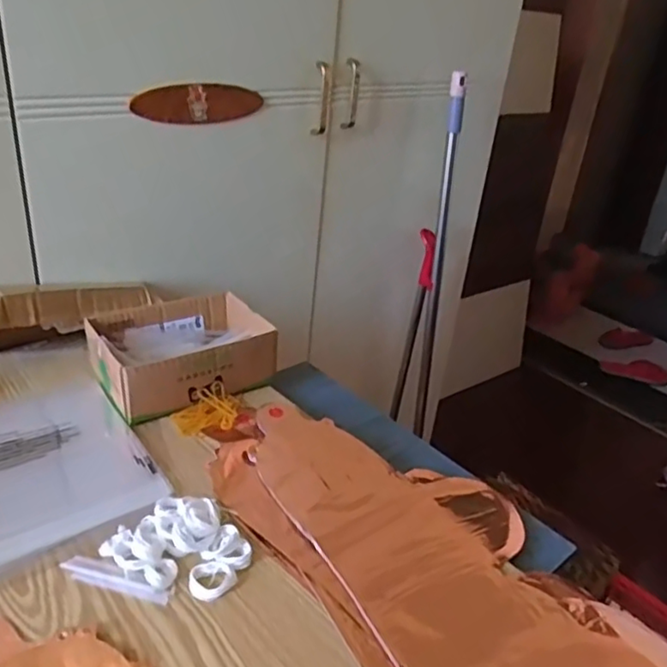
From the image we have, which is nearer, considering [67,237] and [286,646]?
[286,646]

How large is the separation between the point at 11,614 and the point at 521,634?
1.247 feet

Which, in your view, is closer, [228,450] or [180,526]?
[180,526]

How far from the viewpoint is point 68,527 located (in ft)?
1.762

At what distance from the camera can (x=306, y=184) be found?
102.6 cm

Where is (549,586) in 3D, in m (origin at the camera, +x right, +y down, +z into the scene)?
(0.185, 0.217, 0.538)

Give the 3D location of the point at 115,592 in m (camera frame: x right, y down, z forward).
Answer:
(-0.167, 0.199, 0.481)

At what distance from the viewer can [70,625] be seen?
0.456m

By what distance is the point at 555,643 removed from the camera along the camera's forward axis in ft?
1.556

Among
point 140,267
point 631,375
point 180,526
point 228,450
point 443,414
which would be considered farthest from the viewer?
point 631,375

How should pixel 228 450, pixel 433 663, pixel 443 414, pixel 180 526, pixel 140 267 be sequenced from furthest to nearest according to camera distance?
pixel 443 414 > pixel 140 267 > pixel 228 450 > pixel 180 526 > pixel 433 663

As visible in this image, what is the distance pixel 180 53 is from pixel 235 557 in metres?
0.648

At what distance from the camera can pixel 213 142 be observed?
0.893 metres

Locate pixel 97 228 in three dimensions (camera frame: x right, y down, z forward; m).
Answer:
(-0.319, -0.142, 0.847)

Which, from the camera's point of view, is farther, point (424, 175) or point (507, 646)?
point (424, 175)

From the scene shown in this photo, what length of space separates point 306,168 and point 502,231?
4.639 feet

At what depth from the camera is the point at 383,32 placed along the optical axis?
1.291 meters

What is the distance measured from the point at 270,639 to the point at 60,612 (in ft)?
0.515

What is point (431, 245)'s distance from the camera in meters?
1.227

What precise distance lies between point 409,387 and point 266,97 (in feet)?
2.224

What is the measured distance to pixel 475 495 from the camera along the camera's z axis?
0.607 meters

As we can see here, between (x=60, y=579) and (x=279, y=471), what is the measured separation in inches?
8.10

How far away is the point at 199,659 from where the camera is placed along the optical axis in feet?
1.450
